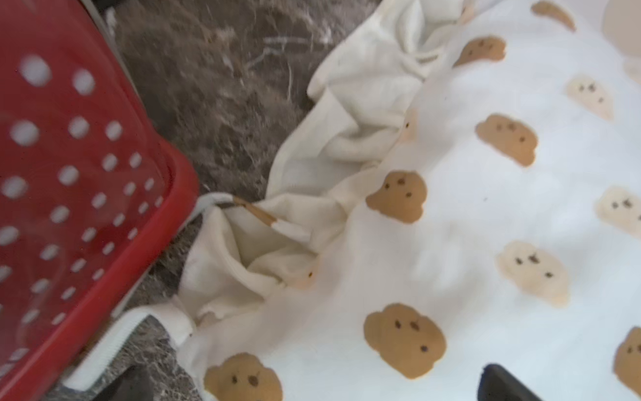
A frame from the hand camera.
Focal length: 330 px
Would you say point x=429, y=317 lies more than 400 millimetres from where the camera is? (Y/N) N.
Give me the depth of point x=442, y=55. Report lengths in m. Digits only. 0.291
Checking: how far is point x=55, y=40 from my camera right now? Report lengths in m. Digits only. 0.085
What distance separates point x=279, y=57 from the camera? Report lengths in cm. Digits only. 29.3
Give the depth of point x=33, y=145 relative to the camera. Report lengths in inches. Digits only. 3.7
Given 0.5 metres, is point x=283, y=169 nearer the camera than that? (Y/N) Y.
